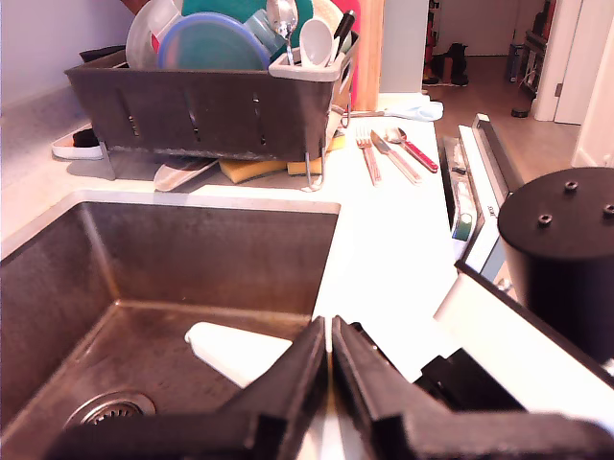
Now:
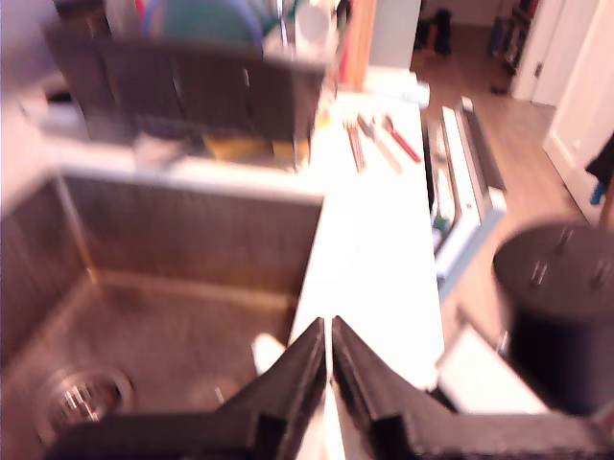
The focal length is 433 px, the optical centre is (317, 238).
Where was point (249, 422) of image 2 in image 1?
on the gripper
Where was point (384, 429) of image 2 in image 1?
on the gripper
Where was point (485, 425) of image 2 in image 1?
on the gripper
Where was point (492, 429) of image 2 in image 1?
on the gripper
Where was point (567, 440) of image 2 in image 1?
on the gripper
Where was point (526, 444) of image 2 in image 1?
on the gripper
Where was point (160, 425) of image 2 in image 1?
on the gripper
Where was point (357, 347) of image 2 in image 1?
on the gripper
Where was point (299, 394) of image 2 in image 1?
on the gripper
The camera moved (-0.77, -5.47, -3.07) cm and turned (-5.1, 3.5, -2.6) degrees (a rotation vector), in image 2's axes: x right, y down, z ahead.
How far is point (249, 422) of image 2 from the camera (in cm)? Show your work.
Same point in image 1: it moves with the camera, so can't triangulate
Depth ≈ 5.7 cm
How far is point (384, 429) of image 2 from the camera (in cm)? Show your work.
Same point in image 1: it moves with the camera, so can't triangulate
Depth ≈ 6.7 cm
